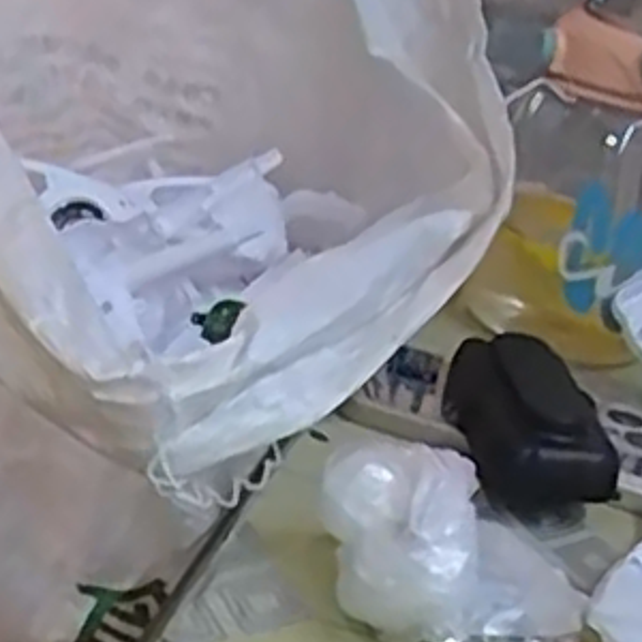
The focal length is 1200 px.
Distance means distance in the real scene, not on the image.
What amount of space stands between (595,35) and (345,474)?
11.96 inches

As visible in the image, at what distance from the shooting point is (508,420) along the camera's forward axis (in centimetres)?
44.8

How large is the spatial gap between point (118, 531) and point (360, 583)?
4.45 inches

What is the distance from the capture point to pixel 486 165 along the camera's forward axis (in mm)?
491

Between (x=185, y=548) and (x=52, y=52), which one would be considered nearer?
(x=185, y=548)

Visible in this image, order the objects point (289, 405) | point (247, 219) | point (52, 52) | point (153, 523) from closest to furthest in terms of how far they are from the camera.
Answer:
point (289, 405) < point (153, 523) < point (247, 219) < point (52, 52)

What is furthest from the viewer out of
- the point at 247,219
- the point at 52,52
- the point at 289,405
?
the point at 52,52

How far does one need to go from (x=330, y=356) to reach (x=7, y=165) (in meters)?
0.124

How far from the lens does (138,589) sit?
427mm

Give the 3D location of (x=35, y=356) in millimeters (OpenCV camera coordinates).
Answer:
(-89, 11, 375)

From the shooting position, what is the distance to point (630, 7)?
0.577 metres

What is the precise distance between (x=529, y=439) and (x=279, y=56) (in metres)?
0.293

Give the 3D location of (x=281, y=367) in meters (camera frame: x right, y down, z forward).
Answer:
(-0.012, 0.015, 0.376)

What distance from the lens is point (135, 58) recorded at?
65.0 centimetres

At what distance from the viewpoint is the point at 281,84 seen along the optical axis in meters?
0.651

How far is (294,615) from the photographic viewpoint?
0.359m

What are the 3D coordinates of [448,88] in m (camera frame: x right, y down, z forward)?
(0.057, -0.103, 0.536)

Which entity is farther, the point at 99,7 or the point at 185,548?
the point at 99,7

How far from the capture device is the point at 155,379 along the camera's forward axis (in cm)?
33.8

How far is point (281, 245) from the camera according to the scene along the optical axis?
1.947 feet

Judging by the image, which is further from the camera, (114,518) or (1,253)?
(114,518)

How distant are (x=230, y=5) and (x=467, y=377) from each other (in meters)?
0.245

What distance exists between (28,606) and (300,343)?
0.528 ft
